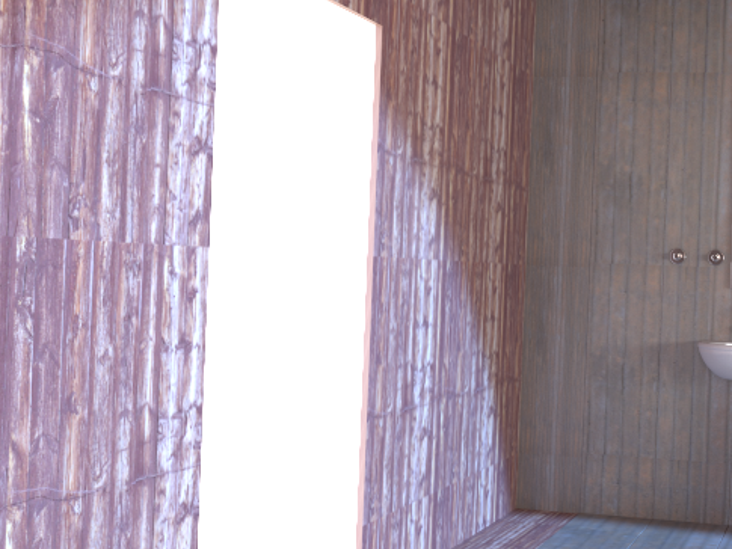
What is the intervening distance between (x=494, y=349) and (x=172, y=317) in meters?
3.13

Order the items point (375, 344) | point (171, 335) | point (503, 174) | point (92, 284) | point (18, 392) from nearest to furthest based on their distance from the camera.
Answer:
1. point (18, 392)
2. point (92, 284)
3. point (171, 335)
4. point (375, 344)
5. point (503, 174)

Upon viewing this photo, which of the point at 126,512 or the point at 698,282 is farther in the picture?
the point at 698,282

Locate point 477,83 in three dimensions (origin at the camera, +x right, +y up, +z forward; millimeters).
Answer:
(512, 875, 6116)

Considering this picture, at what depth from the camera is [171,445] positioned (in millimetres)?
3663

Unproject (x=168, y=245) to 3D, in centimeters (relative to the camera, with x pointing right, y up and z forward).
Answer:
(-51, 8, 361)

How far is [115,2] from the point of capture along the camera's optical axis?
333 cm

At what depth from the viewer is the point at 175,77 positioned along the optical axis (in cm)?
361

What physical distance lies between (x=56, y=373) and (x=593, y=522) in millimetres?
4093

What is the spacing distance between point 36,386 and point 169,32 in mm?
1024

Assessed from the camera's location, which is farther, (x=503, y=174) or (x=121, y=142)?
(x=503, y=174)

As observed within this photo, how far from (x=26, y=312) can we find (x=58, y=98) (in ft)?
1.61

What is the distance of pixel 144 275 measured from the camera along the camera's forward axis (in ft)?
11.5

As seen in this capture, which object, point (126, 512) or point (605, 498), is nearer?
point (126, 512)

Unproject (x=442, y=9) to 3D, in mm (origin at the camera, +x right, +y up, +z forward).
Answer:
(324, 1111, 5616)

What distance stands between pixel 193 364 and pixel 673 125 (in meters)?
3.79

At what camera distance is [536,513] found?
6.92m

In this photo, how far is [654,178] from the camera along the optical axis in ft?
22.3

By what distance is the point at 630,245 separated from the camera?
22.5 feet

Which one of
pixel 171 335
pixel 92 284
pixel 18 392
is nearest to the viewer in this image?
pixel 18 392

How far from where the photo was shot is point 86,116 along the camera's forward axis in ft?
10.6

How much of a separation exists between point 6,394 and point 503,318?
3.96m

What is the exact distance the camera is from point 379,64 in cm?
498
